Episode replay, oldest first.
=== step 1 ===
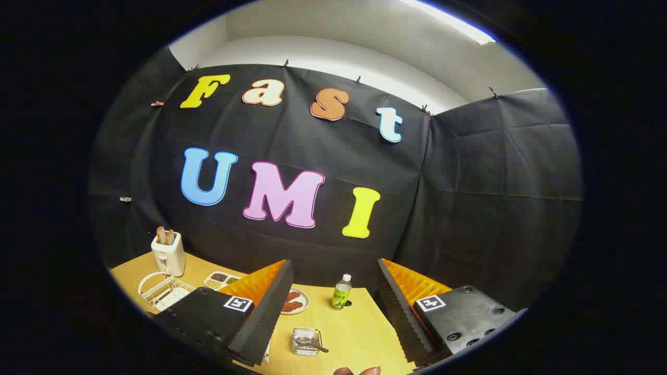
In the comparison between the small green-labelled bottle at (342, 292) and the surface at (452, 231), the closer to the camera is the small green-labelled bottle at (342, 292).
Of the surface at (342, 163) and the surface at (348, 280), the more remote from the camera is the surface at (342, 163).
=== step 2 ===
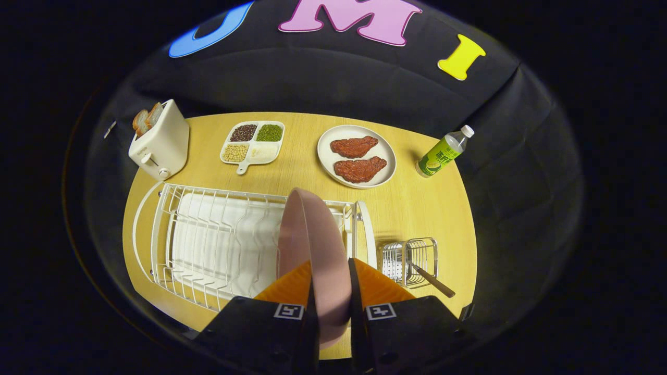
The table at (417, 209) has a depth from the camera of 38.9 cm.
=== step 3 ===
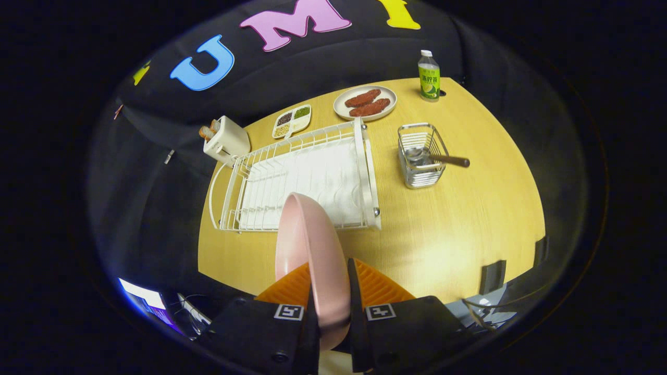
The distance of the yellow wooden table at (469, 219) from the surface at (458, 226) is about 3.0 cm.
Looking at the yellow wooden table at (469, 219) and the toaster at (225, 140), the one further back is the toaster.
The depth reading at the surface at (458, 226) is 25.7 cm.
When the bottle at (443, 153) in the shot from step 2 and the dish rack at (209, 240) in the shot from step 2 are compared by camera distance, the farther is the bottle.
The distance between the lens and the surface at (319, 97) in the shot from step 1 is 79.0 cm.
